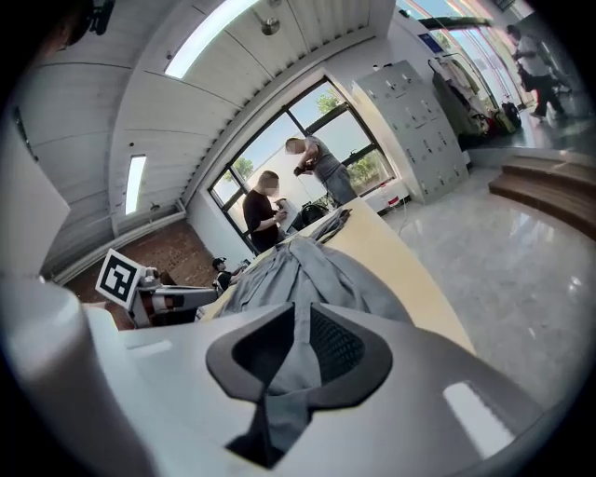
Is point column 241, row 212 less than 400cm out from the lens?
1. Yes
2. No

1

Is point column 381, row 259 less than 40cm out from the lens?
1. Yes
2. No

1

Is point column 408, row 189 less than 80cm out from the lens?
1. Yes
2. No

2

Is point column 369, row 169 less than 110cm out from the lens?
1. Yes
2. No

2

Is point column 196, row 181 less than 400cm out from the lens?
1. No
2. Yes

2

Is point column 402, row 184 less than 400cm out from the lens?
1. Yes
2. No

1

